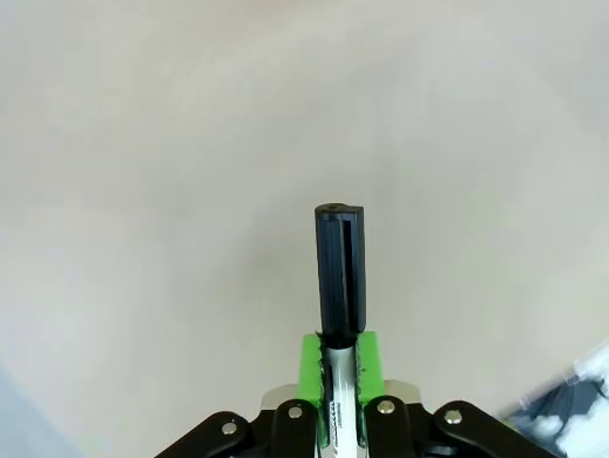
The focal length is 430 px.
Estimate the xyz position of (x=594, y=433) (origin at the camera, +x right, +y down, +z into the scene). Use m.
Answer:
(0.431, 0.309, 0.476)

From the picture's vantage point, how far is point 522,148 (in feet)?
0.77

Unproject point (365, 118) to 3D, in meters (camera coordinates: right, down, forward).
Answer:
(0.035, -0.064, 0.237)

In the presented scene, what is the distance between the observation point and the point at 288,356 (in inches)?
11.47

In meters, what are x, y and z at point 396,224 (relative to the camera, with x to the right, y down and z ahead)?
(0.056, -0.003, 0.256)

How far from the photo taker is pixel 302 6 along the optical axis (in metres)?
0.22

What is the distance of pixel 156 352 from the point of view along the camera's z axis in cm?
29.9

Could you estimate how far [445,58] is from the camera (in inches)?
8.74

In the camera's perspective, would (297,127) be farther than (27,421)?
No

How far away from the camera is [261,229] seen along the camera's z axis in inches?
10.37

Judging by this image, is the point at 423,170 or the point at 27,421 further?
the point at 27,421

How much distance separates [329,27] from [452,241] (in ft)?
0.49

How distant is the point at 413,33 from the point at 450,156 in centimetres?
7.6

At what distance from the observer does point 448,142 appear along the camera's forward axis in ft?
0.78

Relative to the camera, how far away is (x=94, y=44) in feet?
0.76

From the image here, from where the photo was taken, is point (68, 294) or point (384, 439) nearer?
point (384, 439)

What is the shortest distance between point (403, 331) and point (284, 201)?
0.12 metres

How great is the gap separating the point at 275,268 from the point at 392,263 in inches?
2.95

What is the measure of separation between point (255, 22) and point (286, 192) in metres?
0.10

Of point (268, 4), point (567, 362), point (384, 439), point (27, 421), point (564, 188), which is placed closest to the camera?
point (384, 439)

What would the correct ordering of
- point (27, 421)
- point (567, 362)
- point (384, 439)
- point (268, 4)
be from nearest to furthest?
point (384, 439), point (268, 4), point (567, 362), point (27, 421)

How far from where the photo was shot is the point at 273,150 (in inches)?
9.73

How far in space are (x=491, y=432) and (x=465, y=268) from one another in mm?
187
